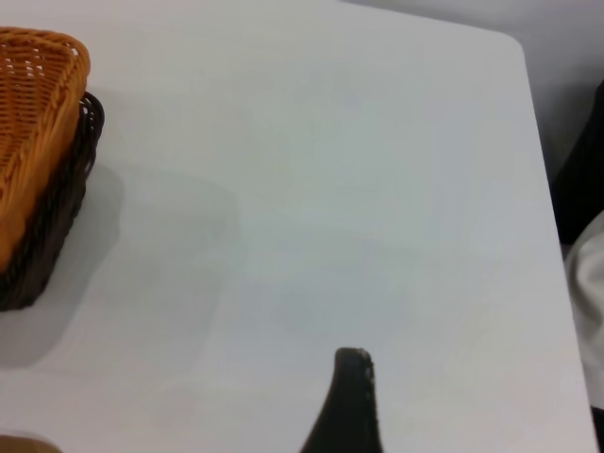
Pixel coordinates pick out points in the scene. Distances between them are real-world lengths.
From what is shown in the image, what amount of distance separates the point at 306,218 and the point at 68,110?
24.9cm

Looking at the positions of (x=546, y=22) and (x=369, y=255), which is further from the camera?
(x=546, y=22)

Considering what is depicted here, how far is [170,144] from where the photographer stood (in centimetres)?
58.3

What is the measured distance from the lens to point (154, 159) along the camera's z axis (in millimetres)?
570

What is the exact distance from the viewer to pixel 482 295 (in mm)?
541

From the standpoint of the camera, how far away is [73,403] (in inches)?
17.38

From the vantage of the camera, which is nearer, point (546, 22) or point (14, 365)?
point (14, 365)

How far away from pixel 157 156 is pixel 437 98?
329 mm

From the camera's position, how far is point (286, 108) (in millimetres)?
632

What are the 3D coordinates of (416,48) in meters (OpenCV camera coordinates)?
(0.148, -0.227, 0.714)

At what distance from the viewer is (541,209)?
0.607 meters

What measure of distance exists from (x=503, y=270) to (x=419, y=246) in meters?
0.084

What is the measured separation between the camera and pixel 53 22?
648 millimetres

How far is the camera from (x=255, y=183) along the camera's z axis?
57.2 centimetres

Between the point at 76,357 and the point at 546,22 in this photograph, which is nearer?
the point at 76,357

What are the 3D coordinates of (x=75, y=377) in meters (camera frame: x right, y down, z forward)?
(-0.173, 0.114, 0.452)

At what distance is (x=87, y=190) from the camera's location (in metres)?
0.541

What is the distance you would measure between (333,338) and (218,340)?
0.099 meters

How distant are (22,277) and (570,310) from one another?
47.1 cm

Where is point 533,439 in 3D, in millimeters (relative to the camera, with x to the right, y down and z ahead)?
(194, 171, 476)

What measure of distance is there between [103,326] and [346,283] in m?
0.214
